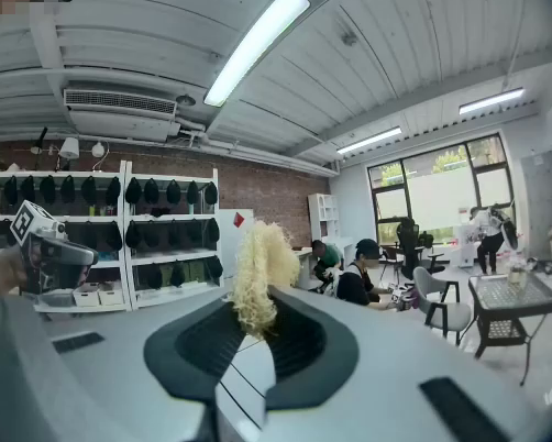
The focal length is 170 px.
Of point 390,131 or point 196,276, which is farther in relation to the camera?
point 390,131

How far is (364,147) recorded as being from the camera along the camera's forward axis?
147.46 inches

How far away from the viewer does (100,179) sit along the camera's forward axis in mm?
1085

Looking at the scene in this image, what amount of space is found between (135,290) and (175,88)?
2.370m

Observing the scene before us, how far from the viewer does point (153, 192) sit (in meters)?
1.351

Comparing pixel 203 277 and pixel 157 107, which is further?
pixel 203 277

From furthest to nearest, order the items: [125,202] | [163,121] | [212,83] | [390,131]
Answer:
1. [390,131]
2. [163,121]
3. [125,202]
4. [212,83]

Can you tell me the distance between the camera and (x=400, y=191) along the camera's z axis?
3.724 meters

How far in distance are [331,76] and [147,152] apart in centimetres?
264.3

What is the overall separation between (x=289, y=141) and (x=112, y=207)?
3137 millimetres

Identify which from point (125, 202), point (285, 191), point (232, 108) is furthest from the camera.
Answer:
point (285, 191)

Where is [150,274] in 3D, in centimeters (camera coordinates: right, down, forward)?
(-119.1, 54.8, 131.3)

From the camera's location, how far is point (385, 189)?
13.108 ft

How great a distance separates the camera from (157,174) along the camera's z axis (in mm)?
1923

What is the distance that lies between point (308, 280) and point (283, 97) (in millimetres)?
3020

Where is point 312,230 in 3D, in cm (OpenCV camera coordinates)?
(87.6, 22.6, 396.6)

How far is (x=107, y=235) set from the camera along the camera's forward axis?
41.86 inches

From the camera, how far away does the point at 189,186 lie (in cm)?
160.8

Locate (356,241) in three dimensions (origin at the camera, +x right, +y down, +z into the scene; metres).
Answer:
(2.180, 0.567, 4.361)

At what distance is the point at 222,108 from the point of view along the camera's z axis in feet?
5.391

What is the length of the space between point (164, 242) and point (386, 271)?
13.657 feet

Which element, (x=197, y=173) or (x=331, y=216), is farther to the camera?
(x=331, y=216)

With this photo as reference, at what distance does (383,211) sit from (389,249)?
66.39 inches
